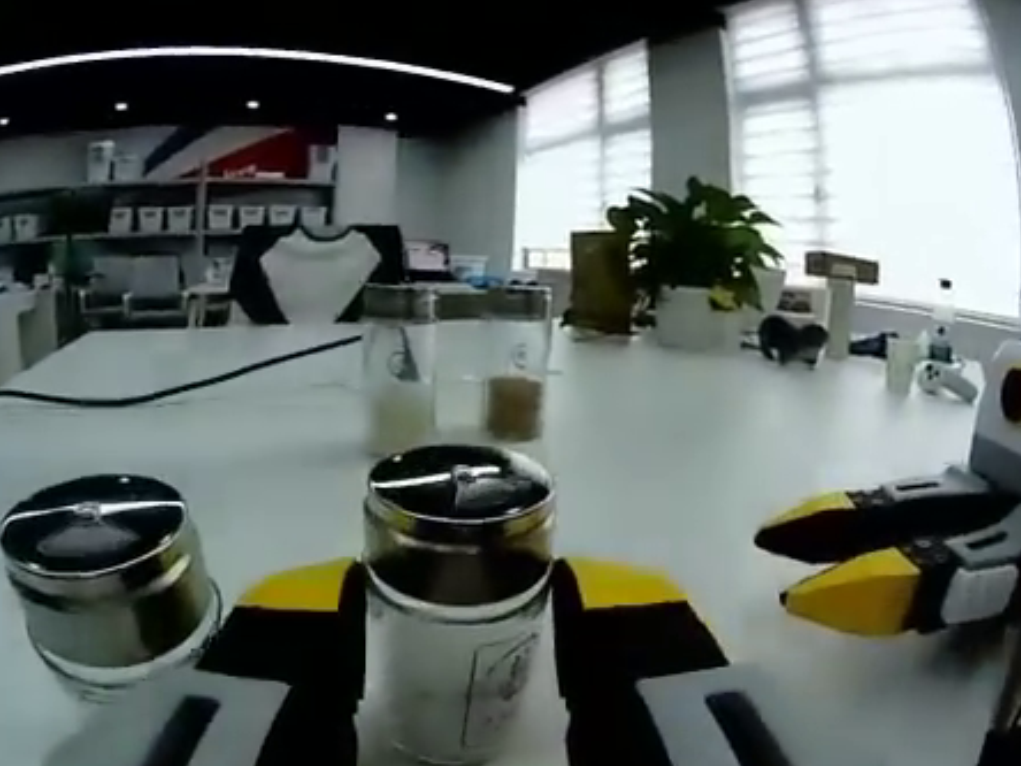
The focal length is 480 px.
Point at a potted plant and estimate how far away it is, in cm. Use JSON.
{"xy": [702, 249], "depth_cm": 89.5}
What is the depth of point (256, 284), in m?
1.172
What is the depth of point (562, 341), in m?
0.976
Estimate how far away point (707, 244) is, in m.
0.886
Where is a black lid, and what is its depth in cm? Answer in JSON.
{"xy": [88, 525], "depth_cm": 6.6}
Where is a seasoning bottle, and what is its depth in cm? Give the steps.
Position in the image: (398, 343)
Endpoints: (364, 371), (433, 371)
Size in pixels = 433 - 364 = 69 px
Real size ~ 4.8 cm
Distance from the camera = focal length * real size / size in pixels = 480 * 4.8 / 69 = 33.4 cm
